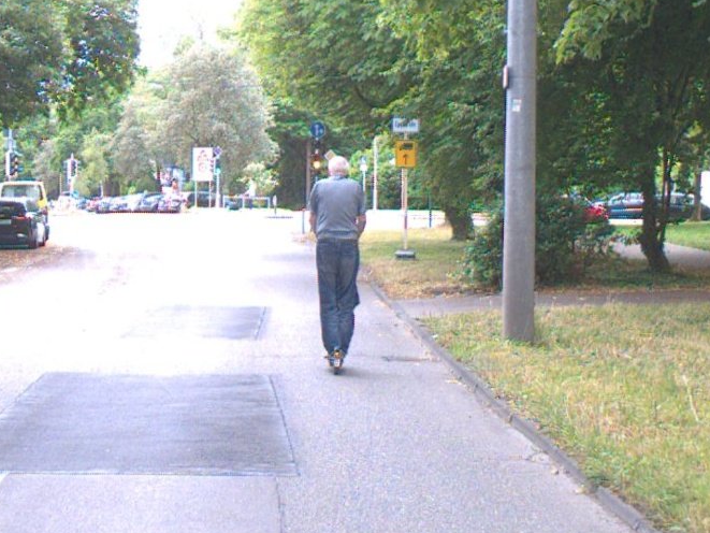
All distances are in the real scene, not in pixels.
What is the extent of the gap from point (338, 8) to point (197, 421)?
22011mm

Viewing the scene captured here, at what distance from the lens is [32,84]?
1597 inches

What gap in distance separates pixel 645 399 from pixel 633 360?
3310 millimetres

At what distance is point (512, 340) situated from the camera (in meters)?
16.6

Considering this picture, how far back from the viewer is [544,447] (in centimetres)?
1107

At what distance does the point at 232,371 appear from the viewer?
15.7 m

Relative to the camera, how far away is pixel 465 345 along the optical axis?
1685 cm

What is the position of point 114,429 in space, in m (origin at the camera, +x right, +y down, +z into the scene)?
(-1.58, 1.02, 11.40)

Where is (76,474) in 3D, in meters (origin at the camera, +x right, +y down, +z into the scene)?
(-1.56, 1.11, 9.71)

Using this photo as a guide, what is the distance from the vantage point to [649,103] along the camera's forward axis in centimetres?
2765

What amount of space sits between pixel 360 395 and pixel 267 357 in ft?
11.5

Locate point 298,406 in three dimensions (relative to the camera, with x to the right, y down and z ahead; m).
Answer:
(-0.43, 1.00, 13.03)

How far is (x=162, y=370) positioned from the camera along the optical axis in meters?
15.5

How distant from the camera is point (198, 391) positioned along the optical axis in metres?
13.8

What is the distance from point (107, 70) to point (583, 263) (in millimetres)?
23224

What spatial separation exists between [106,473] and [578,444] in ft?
9.26

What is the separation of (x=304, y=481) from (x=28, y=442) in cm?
218

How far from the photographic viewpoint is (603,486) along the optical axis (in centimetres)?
941

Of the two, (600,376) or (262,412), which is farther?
(600,376)
